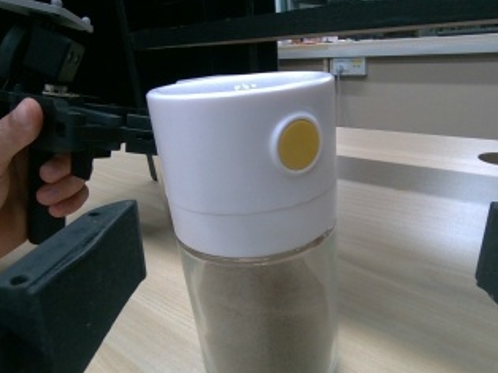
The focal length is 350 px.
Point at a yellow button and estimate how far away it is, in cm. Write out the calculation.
Position in the image: (298, 135)
Endpoints: (298, 119), (298, 170)
Apparent span = 170 - 119 = 51 px
Actual span ~ 1.3 cm
Depth = focal length * actual span / apparent span = 350 * 1.3 / 51 = 8.9 cm
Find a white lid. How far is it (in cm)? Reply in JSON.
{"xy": [243, 126], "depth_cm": 8.4}
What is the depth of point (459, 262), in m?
0.248
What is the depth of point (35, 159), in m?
0.266
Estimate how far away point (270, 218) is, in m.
0.095
